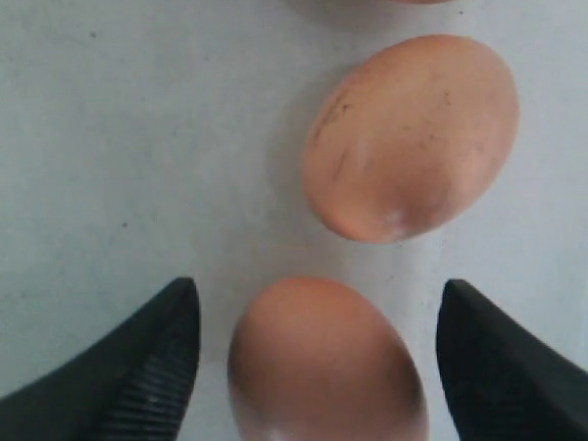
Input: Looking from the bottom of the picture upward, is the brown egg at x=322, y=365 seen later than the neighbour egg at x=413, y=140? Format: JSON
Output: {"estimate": "no"}
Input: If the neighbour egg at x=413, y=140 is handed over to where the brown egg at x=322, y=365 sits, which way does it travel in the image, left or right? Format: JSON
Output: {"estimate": "left"}
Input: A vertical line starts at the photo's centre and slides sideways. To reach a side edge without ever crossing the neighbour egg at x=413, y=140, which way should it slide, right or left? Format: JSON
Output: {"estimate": "left"}
